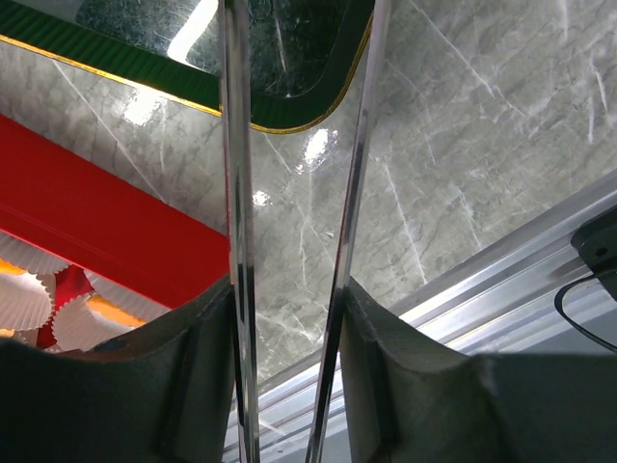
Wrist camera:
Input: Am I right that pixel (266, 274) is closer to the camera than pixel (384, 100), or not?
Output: No.
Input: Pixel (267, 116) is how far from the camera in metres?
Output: 0.175
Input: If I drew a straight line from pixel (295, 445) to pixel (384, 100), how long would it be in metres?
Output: 0.352
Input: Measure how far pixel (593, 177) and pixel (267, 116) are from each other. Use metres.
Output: 0.174
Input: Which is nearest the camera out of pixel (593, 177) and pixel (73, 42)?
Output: pixel (73, 42)
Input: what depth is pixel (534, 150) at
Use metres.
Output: 0.192
